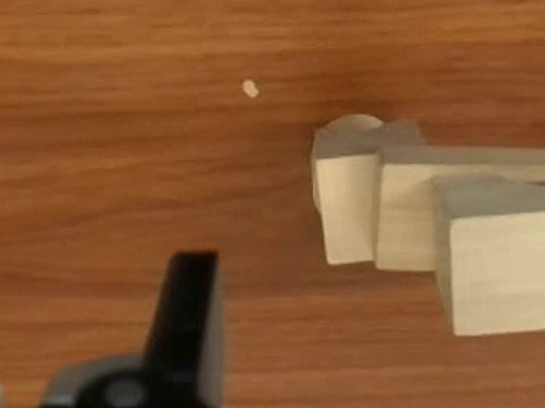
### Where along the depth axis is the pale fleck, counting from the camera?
0.347 meters

